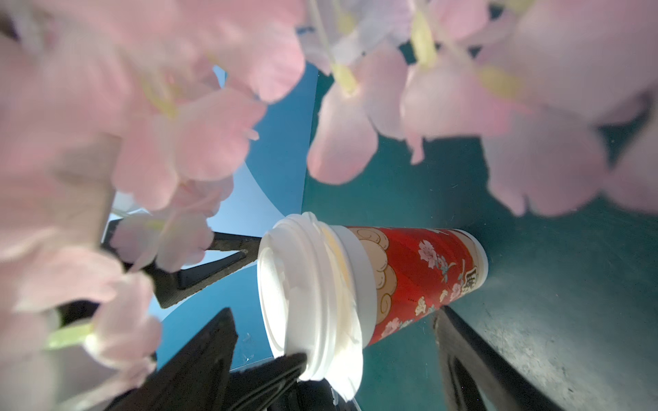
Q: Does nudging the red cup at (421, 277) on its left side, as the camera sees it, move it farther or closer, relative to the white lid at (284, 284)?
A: farther
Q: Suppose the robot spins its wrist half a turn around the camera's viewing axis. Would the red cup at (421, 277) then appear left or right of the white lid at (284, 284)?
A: left
